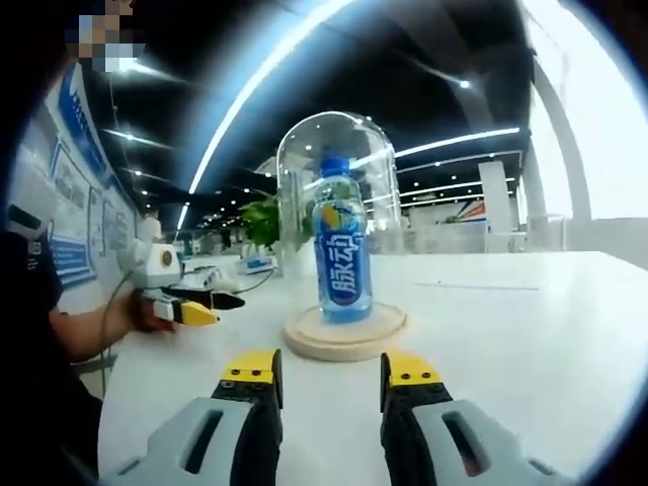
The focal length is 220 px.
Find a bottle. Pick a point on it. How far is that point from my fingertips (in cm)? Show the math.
Where the fingertips would meet: pixel (350, 336), depth ≈ 12.8 cm
Bottle: pixel (338, 212), depth ≈ 24.3 cm
Forward = object depth - fingertip depth = 24.3 - 12.8 = 11.5 cm
Right of the fingertips ≈ -0.4 cm
Down from the fingertips ≈ -9.7 cm
Straight-line distance = sqrt(forward^2 + right^2 + down^2) = sqrt(11.5^2 + (-0.4)^2 + (-9.7)^2) = 15.0 cm
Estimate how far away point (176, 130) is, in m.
2.309
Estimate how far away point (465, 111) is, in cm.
244.3
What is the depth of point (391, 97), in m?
2.411
